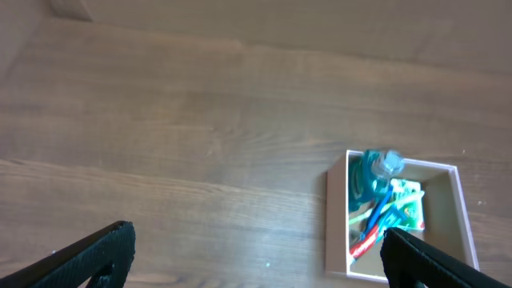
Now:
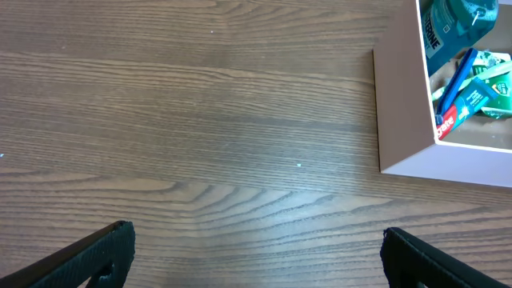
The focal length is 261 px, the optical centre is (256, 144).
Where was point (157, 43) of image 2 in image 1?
[169, 161]
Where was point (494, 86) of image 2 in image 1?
[406, 210]
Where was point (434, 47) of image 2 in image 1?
[357, 194]
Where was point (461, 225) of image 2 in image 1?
out of view
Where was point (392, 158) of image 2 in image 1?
[330, 266]
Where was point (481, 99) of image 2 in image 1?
[396, 220]
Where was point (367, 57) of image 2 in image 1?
[322, 176]
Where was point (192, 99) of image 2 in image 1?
[194, 209]
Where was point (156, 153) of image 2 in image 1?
[166, 252]
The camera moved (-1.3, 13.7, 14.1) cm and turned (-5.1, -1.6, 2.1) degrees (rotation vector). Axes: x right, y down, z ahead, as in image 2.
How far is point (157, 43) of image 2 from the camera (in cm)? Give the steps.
Match in image 1: (169, 161)
Lens distortion: small
With the camera's turn undone = (169, 161) rotated by (5.1, 1.6, -2.1) degrees = (177, 141)
Parallax in y = 141 - 43 = 98 px
Pixels from centre = 141 - 144 = -3 px
Depth = (focal length · move down - pixels from centre · move ahead) / parallax = (261 · 13.7 - (-3) · 14.1) / 98 = (3575.7 - (-42.3)) / 98 = 3618 / 98 = 36.9 cm
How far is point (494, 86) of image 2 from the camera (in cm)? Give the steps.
Match in image 1: (406, 210)
Lens distortion: small
With the camera's turn undone = (406, 210) rotated by (5.1, 1.6, -2.1) degrees = (415, 181)
Parallax in y = 181 - 86 = 95 px
Pixels from centre = 181 - 144 = 37 px
Depth = (focal length · move down - pixels from centre · move ahead) / parallax = (261 · 13.7 - 37 · 14.1) / 95 = (3575.7 - 521.7) / 95 = 3054 / 95 = 32.1 cm
